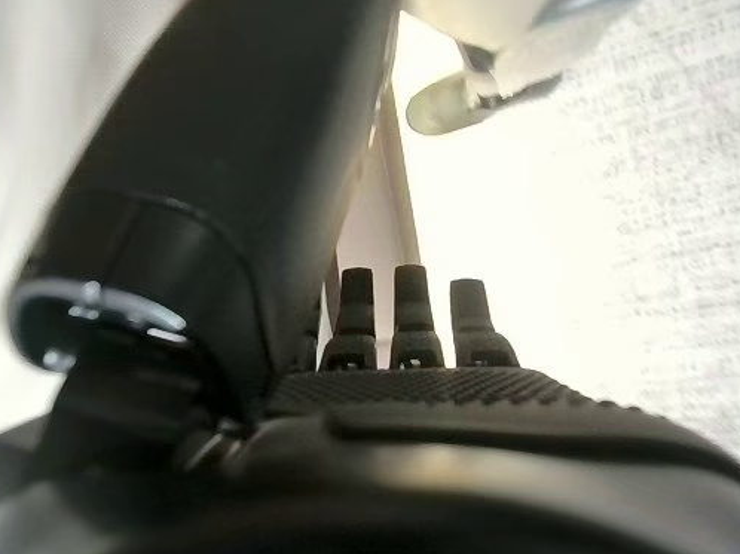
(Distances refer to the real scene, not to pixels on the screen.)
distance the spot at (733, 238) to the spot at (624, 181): 13.1 centimetres
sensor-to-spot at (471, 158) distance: 58.4 centimetres
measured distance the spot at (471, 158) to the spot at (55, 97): 45.3 centimetres
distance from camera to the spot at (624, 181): 54.1 centimetres
